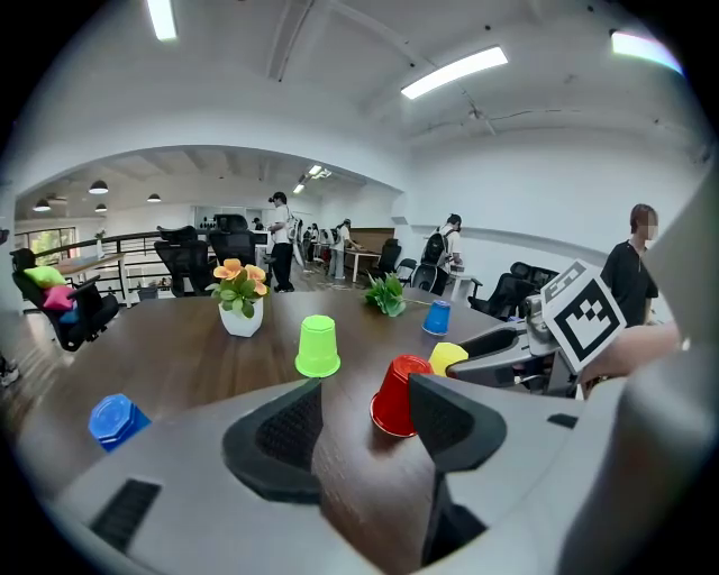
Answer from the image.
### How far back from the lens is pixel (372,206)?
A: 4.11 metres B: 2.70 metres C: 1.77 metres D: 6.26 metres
A

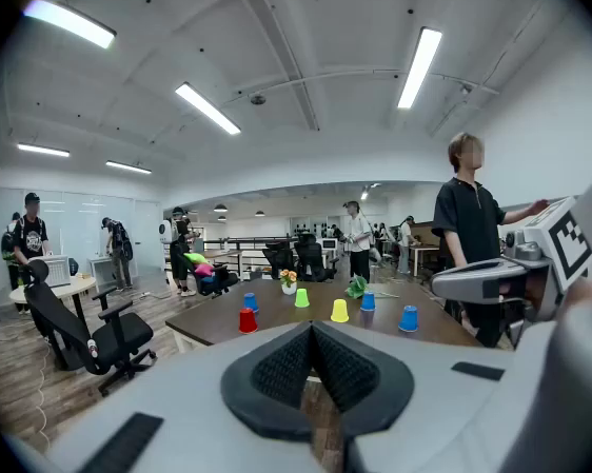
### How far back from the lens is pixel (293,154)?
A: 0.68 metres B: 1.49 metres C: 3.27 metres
C

